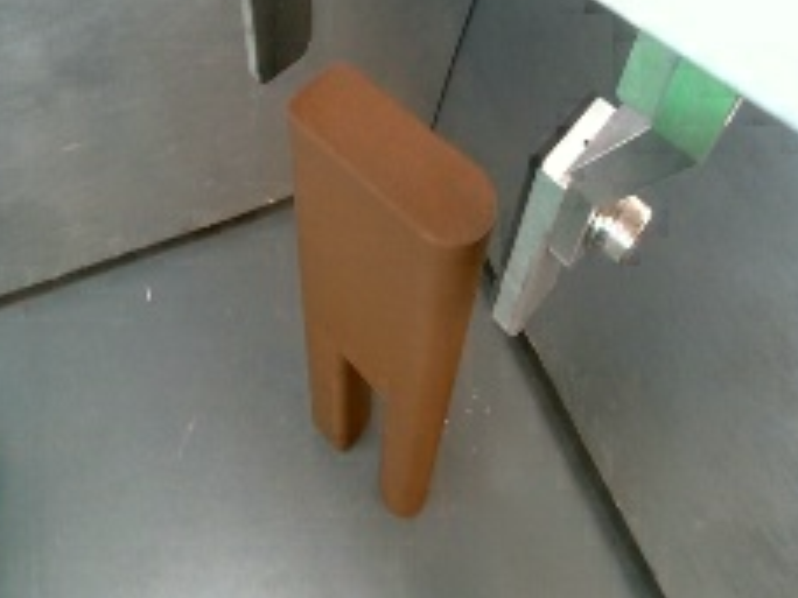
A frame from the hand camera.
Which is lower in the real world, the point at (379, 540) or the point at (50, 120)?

the point at (379, 540)

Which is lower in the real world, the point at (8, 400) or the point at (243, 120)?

the point at (8, 400)

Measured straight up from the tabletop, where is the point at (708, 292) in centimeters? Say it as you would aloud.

six centimetres

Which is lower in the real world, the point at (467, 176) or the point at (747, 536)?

the point at (747, 536)

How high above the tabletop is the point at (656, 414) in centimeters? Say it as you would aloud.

three centimetres

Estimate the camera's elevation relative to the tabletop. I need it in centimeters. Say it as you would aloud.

twenty-five centimetres

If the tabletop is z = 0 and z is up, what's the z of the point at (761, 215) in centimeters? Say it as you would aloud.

eight centimetres

